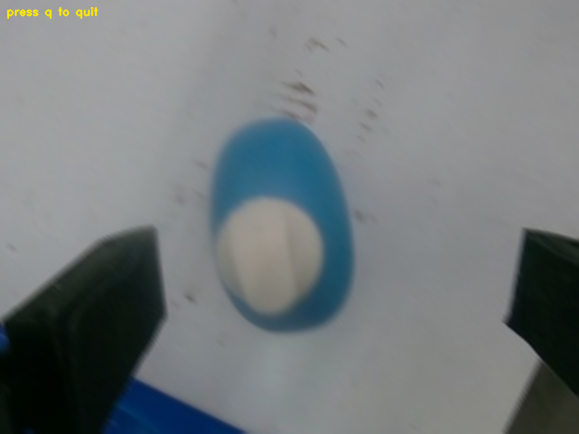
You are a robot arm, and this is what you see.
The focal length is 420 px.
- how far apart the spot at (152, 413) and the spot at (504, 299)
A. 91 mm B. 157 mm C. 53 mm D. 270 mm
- D
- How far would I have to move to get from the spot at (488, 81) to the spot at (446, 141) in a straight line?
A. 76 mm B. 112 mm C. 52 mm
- C
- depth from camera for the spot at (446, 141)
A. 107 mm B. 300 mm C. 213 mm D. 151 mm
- B
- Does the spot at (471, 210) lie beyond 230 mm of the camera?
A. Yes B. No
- A
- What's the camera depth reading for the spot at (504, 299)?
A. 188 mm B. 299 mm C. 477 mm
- B
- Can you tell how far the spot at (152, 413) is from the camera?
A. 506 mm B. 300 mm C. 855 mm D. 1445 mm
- B
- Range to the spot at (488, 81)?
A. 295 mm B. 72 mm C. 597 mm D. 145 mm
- A
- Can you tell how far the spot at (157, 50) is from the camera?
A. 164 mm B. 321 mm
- B
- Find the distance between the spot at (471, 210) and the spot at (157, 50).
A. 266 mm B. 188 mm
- A
